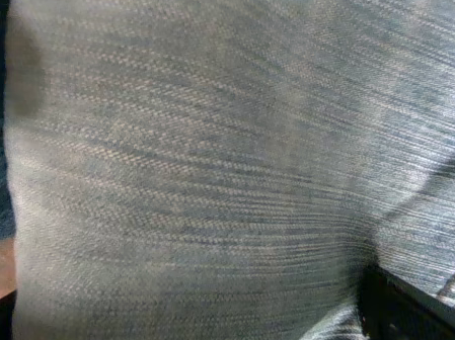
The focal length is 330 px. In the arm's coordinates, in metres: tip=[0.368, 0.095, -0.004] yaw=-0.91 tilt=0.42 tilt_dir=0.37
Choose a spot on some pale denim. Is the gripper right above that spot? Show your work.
Pale denim: at (217, 139)
Spot straight below the gripper: (214, 286)
Offset right in the image ≈ -0.004 m
Offset up in the image ≈ 0.041 m
Image right, in the arm's axes = (cos(yaw), sin(yaw)) = (cos(-0.91), sin(-0.91)) = (0.614, -0.790)
Image up, in the arm's axes = (-sin(yaw), cos(yaw)) = (0.790, 0.614)
Move = offset right × image right + offset up × image up = -0.004 × (0.614, -0.790) + 0.041 × (0.790, 0.614) = (0.030, 0.028) m
New position = tip + move = (0.368, 0.095) + (0.030, 0.028) = (0.398, 0.123) m
Length of the move = √(0.030² + 0.028²) = 0.041 m
Lined up (within 0.02 m)? 0.041 ≥ 0.02, so no
